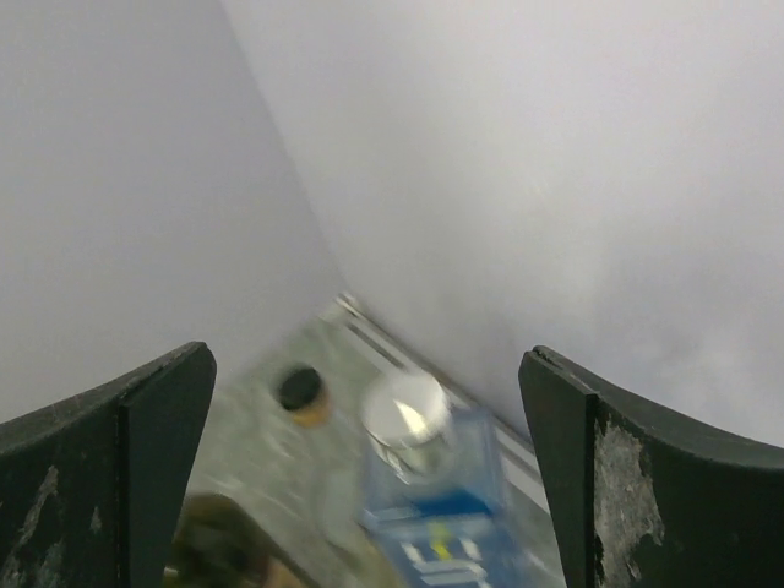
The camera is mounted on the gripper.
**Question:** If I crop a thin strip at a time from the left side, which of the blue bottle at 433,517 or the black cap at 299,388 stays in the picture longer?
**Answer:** the blue bottle

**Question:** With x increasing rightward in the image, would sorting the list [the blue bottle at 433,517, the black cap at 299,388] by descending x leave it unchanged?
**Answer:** yes

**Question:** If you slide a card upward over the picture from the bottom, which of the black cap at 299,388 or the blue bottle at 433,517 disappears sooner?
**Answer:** the blue bottle

